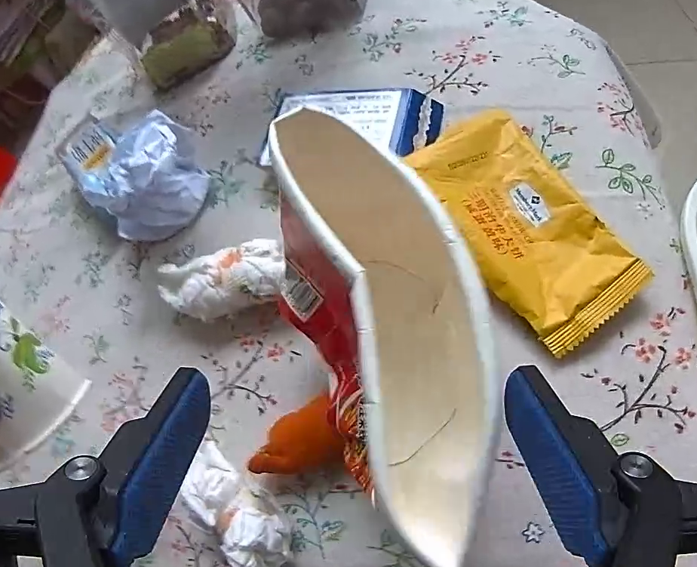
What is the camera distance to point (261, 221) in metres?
0.276

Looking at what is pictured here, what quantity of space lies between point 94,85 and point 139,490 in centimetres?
50.6

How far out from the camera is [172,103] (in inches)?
14.12

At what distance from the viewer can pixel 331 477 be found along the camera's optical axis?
20.7 centimetres

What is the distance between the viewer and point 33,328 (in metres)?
0.327

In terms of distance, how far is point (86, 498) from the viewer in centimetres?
6.8

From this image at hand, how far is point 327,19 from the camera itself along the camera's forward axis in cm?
32.1

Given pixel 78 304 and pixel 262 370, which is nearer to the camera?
pixel 262 370

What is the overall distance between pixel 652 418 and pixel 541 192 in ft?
0.391

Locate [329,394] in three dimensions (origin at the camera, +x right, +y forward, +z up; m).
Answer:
(-0.009, 0.201, -0.049)

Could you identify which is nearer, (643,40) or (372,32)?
(372,32)

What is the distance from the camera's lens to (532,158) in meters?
0.216

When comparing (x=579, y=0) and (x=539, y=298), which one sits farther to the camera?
(x=579, y=0)

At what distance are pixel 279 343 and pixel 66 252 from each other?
0.232 meters

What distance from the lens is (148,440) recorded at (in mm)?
85

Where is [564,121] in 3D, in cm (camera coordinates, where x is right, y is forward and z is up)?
(12.1, 22.8, 8.9)

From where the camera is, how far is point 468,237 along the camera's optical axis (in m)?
0.203

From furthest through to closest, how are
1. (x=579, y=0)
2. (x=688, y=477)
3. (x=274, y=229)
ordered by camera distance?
(x=579, y=0)
(x=274, y=229)
(x=688, y=477)

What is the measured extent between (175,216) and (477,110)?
20.2 centimetres

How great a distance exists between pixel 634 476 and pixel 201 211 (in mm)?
287

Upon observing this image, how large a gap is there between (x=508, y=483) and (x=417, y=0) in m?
0.330

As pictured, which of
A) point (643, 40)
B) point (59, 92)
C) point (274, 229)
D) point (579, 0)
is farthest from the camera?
point (579, 0)

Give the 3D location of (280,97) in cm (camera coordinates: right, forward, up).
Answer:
(-5.0, 31.3, 13.3)
